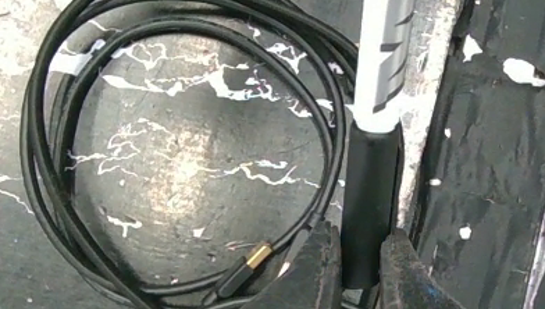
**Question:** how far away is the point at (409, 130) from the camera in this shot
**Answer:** 29.9 centimetres

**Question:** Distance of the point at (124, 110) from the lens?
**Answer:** 30.4 centimetres

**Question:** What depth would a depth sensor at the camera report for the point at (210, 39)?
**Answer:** 30.6 centimetres

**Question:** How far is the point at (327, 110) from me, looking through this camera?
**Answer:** 30.1 centimetres

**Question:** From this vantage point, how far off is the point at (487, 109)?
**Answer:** 30.2 centimetres

